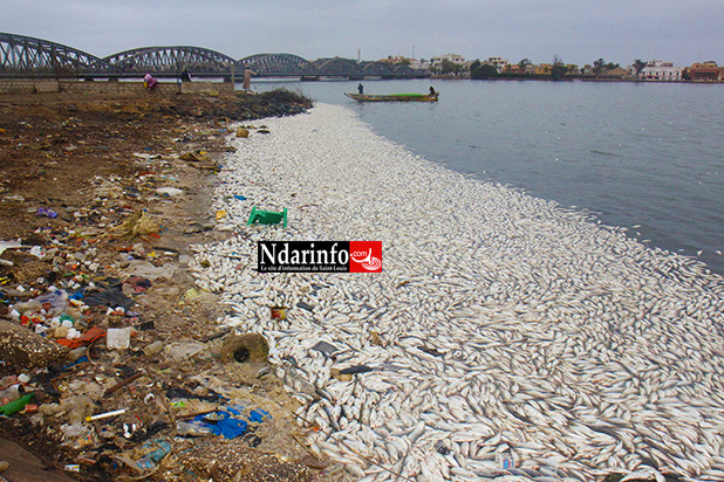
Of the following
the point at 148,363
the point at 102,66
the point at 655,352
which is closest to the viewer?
the point at 148,363

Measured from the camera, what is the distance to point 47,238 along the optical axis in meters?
7.68

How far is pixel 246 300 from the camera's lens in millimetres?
7026

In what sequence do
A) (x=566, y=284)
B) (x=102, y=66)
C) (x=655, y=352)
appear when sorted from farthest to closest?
(x=102, y=66)
(x=566, y=284)
(x=655, y=352)

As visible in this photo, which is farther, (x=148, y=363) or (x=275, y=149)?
(x=275, y=149)

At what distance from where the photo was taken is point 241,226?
401 inches

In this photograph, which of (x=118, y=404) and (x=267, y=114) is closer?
(x=118, y=404)

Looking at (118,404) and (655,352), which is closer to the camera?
(118,404)

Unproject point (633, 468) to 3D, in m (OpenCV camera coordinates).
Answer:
(2.48, 2.08, 4.27)

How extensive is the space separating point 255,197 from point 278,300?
6.26 m

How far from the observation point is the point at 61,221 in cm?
865

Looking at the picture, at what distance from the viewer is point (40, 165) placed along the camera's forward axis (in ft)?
38.7

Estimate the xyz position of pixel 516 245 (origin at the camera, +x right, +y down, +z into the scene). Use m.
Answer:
(3.32, 0.09, 9.99)

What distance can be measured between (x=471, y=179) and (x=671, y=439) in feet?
43.0

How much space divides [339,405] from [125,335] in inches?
107

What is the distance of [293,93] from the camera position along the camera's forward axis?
47356 millimetres

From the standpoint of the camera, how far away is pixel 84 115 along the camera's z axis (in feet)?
67.6

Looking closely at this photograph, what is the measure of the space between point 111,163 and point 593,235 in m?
13.5

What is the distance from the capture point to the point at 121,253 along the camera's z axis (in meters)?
7.83

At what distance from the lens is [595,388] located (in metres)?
5.45

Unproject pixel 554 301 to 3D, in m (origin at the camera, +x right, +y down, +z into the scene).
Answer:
(3.12, 0.97, 7.51)

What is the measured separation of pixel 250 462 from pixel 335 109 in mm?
47299

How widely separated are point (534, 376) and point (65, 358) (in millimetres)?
5371
